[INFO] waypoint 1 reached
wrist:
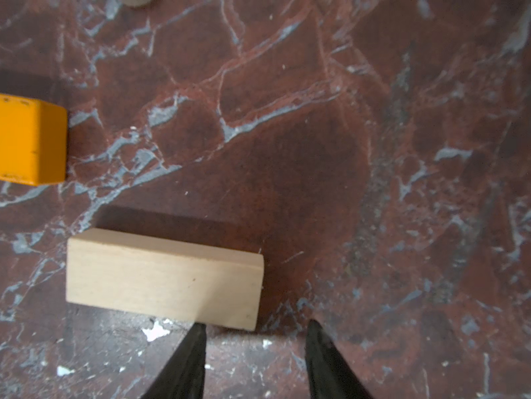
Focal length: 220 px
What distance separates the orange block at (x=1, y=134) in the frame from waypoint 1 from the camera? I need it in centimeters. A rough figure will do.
8 cm
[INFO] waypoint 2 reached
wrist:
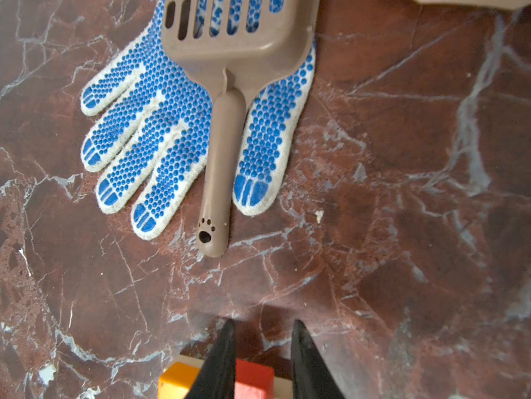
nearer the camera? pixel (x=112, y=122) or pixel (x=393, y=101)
pixel (x=393, y=101)
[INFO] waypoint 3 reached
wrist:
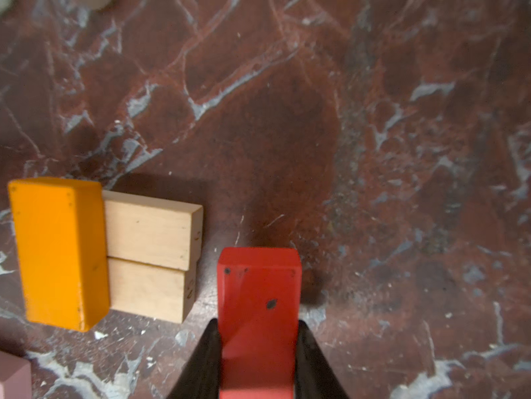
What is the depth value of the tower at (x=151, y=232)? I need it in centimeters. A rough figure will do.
9 cm
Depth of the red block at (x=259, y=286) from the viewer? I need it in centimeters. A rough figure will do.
8 cm
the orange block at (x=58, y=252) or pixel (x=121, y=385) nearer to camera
the orange block at (x=58, y=252)
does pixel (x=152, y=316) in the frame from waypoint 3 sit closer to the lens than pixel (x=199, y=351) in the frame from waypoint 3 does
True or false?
false
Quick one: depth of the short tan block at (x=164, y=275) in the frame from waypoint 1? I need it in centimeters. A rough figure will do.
8 cm
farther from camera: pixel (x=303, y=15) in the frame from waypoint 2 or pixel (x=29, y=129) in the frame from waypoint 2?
pixel (x=29, y=129) in the frame from waypoint 2
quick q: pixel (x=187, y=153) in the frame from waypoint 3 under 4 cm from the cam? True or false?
false
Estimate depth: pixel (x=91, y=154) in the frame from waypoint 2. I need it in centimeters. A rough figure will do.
17 cm
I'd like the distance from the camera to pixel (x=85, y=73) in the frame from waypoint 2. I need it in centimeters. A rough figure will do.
18 cm
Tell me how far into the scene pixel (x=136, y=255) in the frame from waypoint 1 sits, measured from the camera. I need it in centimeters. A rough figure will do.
8 cm
